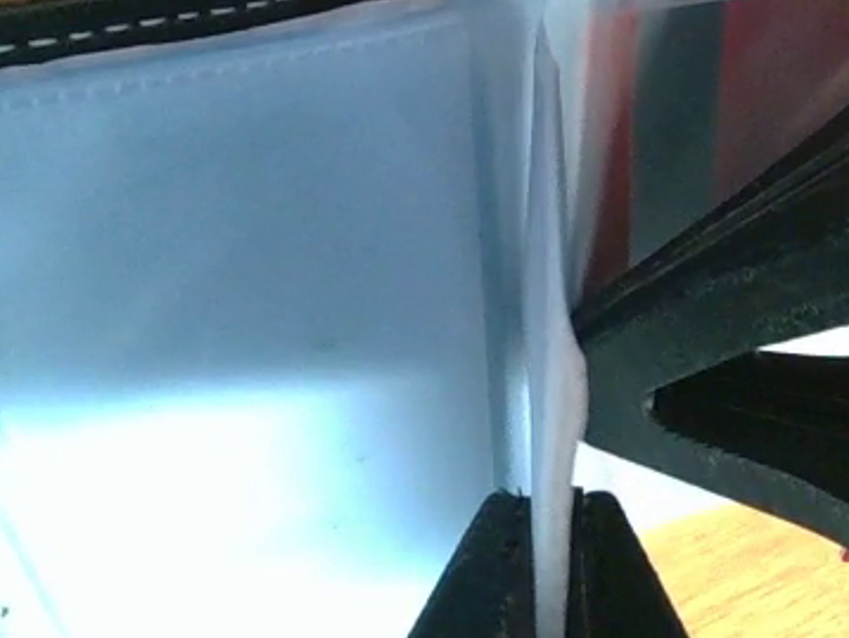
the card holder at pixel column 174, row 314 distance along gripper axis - 1.5 cm
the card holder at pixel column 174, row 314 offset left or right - 4.1 cm to the left
